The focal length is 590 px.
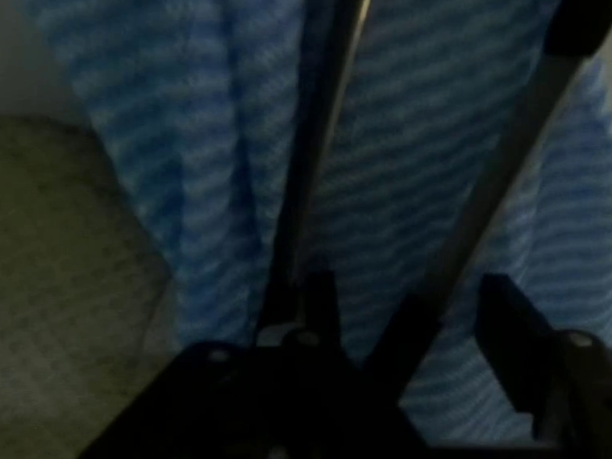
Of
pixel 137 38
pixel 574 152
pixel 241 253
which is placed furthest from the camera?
pixel 574 152

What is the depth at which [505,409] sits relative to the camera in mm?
175

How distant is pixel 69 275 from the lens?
0.135m

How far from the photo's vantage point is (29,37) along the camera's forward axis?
0.131m

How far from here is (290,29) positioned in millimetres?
117

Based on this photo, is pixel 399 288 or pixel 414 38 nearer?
pixel 414 38

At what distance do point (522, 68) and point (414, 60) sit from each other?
27 mm

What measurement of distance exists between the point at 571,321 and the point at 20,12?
0.167 m

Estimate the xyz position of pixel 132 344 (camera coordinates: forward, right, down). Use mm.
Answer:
(142, -42, 28)

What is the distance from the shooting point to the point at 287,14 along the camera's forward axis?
4.54 inches

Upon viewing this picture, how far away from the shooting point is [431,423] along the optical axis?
166 millimetres

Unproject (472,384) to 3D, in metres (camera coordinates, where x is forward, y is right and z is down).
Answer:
(0.168, 0.047, 0.044)

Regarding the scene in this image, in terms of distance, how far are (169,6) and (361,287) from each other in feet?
0.267

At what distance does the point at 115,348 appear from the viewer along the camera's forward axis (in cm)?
14.1

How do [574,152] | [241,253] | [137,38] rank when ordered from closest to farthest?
[137,38] → [241,253] → [574,152]

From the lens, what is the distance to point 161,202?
0.126 m

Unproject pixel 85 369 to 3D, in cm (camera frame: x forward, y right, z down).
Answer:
(13.9, -5.2, 3.3)

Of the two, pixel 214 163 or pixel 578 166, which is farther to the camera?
pixel 578 166

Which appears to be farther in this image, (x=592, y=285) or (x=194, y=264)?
(x=592, y=285)

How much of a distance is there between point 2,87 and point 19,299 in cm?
4.8

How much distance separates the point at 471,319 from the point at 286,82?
0.085m

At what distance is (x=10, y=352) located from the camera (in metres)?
0.132

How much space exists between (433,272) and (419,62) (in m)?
0.053
